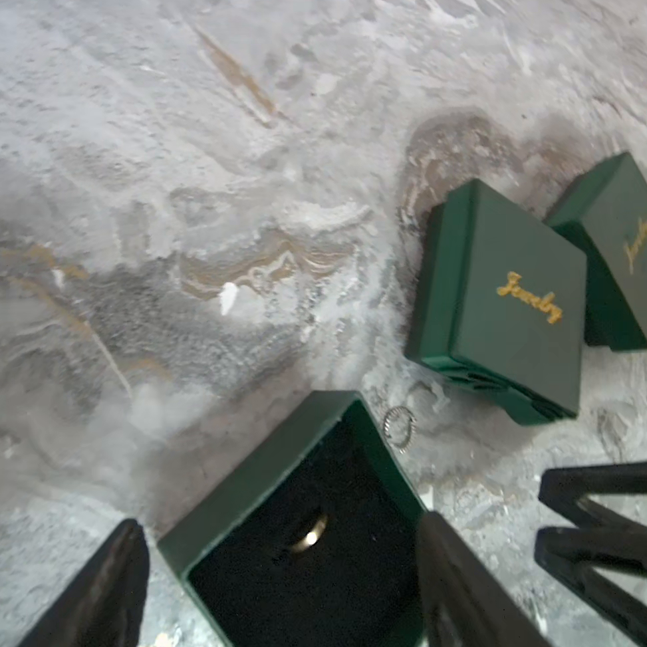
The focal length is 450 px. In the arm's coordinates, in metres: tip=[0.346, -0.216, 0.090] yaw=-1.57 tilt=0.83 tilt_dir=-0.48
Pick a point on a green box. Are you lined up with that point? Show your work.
Green box: at (499, 312)
Where the gripper would land if lowered straight down: (187, 481)
Gap right in the picture ≈ 0.128 m
Gap up in the picture ≈ 0.061 m
Picture right, in the arm's axes = (cos(yaw), sin(yaw)) = (cos(-1.57), sin(-1.57)) = (0.001, -1.000)
Picture up, in the arm's axes = (-sin(yaw), cos(yaw)) = (1.000, 0.001)
Move = gap right * picture right + gap up * picture up = 0.128 * (0.001, -1.000) + 0.061 * (1.000, 0.001) = (0.061, -0.128) m
Goal = tip + move = (0.346, -0.216) + (0.061, -0.128) = (0.407, -0.344) m
Distance to move = sqrt(0.061^2 + (-0.128)^2) = 0.142 m
Lined up (within 0.02 m)? 0.142 >= 0.02, so no
